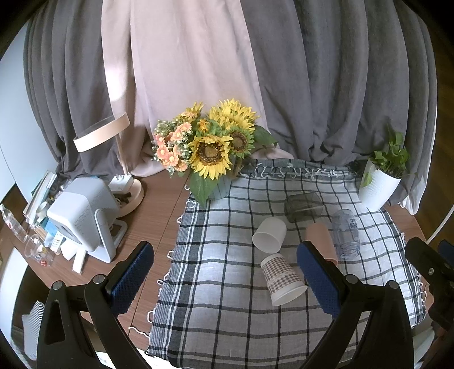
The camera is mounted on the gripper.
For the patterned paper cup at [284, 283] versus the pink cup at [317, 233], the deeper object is the pink cup.
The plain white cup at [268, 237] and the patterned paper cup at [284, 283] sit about 11.3 cm from each other.
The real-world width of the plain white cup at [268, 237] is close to 6.3 cm.
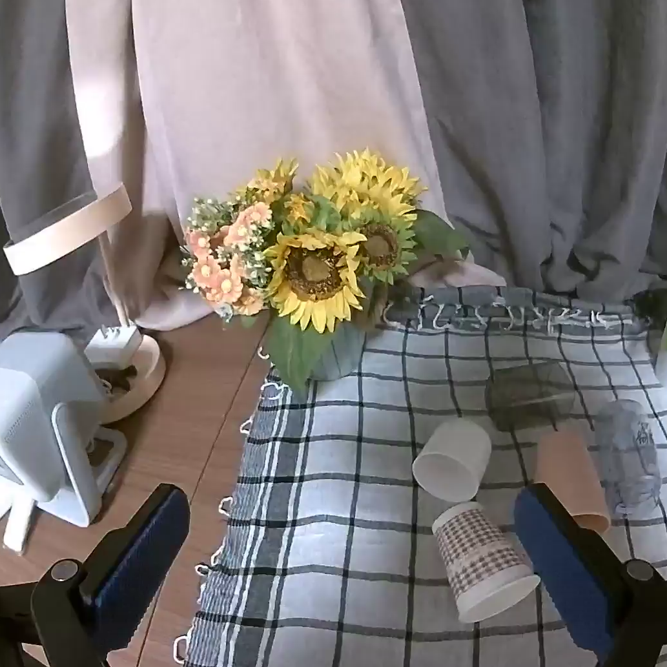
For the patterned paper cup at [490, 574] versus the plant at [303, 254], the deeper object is the plant.
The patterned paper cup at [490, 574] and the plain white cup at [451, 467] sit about 11.7 cm from each other.
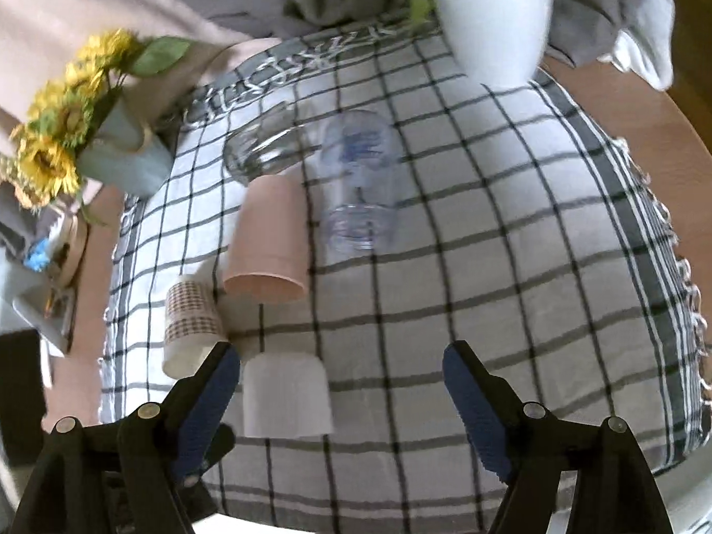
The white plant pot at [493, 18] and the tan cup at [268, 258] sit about 31.1 cm from each other.
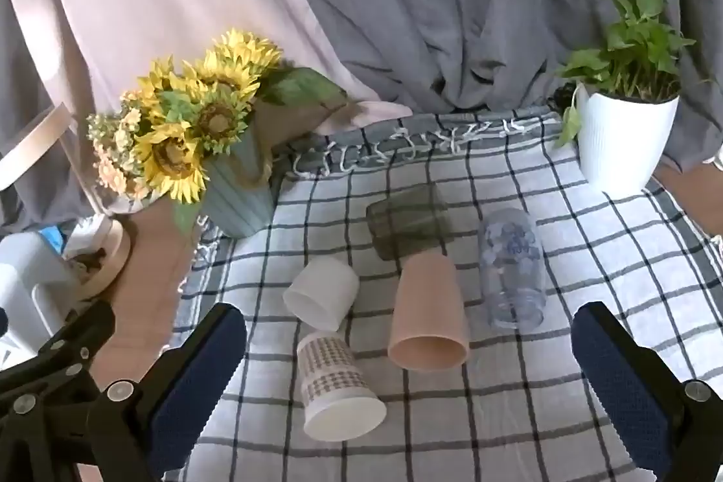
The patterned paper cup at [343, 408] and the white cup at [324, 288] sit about 13.4 cm from each other.
